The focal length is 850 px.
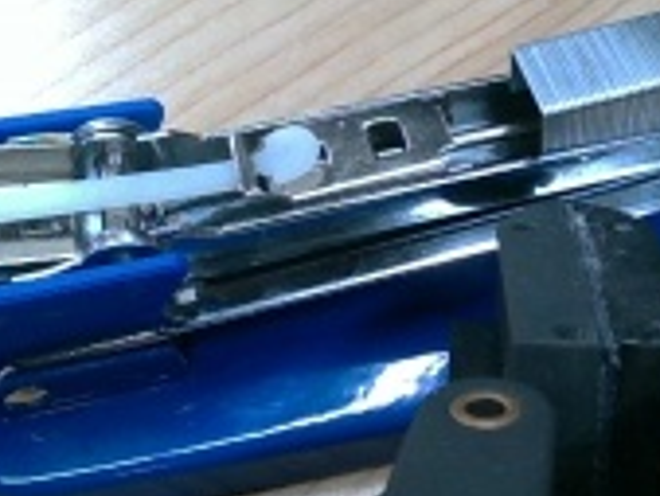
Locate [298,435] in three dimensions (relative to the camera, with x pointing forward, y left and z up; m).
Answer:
(0.105, 0.003, -0.023)

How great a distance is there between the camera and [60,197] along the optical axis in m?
0.100

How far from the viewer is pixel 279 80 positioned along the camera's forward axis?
154 millimetres

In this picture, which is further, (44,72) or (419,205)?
(44,72)

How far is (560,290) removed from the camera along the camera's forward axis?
6.7cm

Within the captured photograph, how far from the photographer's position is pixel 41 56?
0.161 metres

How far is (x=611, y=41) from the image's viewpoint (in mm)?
101

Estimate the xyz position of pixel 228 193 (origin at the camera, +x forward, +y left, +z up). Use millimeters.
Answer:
(100, 11, 6)

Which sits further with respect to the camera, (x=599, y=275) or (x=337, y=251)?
(x=337, y=251)

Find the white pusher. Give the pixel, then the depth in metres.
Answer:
(287,150), 0.101 metres

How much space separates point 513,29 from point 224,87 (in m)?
0.055

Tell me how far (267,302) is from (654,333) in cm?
5.4

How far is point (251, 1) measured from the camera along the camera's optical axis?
6.58 inches

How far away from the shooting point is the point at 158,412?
10.7 cm

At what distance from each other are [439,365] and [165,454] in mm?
34

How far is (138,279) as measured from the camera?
9.4 centimetres

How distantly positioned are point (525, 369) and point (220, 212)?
0.161 feet
